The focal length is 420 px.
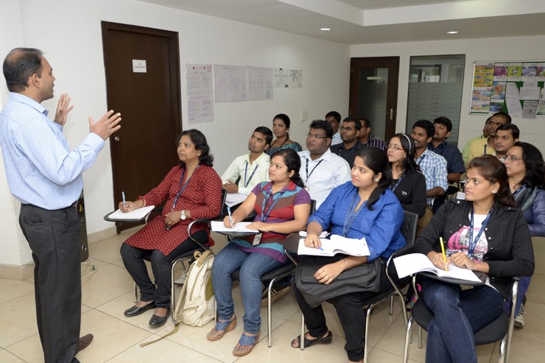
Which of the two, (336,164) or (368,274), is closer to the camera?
(368,274)

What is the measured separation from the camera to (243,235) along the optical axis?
263 centimetres

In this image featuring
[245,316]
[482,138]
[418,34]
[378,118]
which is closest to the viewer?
[245,316]

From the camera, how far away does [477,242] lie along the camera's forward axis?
2203mm

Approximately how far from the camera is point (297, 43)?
22.6 ft

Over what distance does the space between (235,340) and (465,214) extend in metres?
1.55

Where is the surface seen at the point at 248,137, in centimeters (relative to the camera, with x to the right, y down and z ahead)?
(-35, -64, 613)

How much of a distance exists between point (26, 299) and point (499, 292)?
3189 mm

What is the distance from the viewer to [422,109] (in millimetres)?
8155

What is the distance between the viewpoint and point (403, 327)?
282cm

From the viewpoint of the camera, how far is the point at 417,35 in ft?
23.5

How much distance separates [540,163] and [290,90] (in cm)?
457

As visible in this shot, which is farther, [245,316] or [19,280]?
[19,280]

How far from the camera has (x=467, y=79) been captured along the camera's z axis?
7.58 metres

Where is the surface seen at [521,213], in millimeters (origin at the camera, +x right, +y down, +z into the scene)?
(1273, 162, 2164)

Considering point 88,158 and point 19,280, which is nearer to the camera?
point 88,158

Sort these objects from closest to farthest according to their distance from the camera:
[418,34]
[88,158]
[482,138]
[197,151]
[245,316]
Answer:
1. [88,158]
2. [245,316]
3. [197,151]
4. [482,138]
5. [418,34]

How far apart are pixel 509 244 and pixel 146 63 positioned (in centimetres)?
399

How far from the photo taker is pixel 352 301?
2229mm

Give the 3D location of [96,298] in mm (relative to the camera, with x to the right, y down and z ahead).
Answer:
(-1332, 888, 3208)

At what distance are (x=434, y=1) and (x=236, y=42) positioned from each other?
8.64 feet

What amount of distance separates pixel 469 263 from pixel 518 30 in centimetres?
589

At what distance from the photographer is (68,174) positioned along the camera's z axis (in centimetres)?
200
